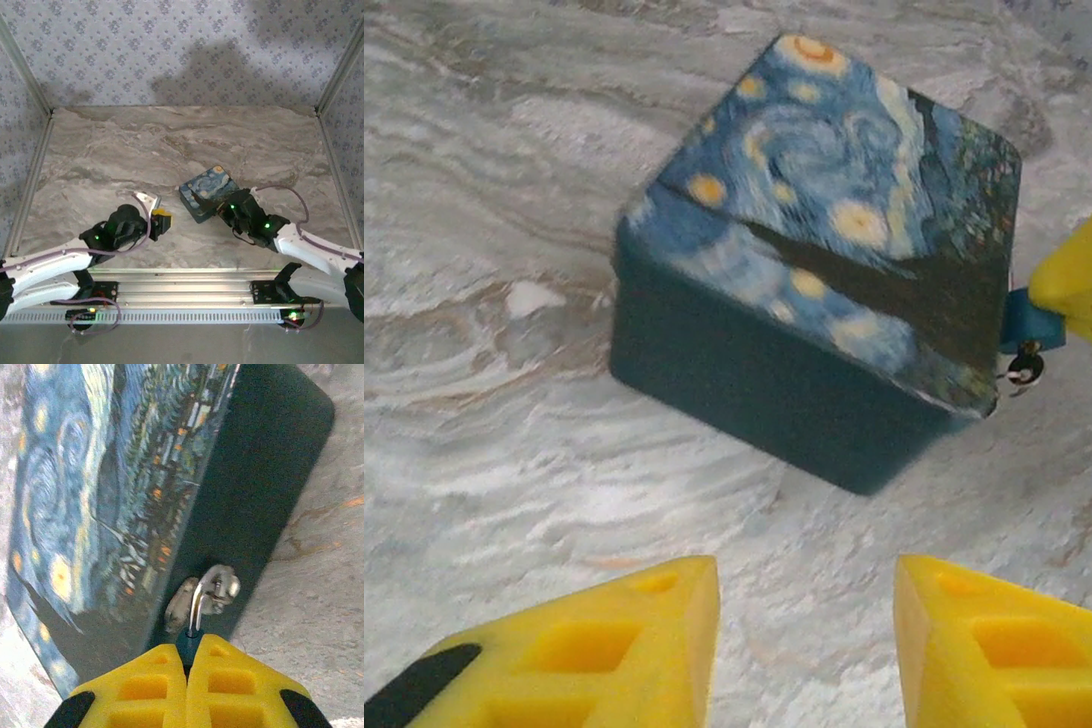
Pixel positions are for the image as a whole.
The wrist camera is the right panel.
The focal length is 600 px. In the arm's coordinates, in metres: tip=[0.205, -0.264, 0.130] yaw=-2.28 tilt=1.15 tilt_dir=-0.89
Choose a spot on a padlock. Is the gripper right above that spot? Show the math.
Padlock: at (1027, 320)
Where the gripper would land: (659, 696)
Error right in the image ≈ 0.099 m
Error up in the image ≈ 0.111 m
Image right, in the arm's axes = (cos(yaw), sin(yaw)) = (cos(-2.28), sin(-2.28)) = (-0.651, -0.759)
Image up, in the arm's axes = (-sin(yaw), cos(yaw)) = (0.759, -0.651)
Move = error right · image right + error up · image up = 0.099 · (-0.651, -0.759) + 0.111 · (0.759, -0.651) = (0.020, -0.147) m
Target = tip + move = (0.205, -0.264) + (0.020, -0.147) = (0.225, -0.411) m
Distance to move = √(0.020² + (-0.147)²) = 0.148 m
Lined up (within 0.02 m)? 0.148 ≥ 0.02, so no
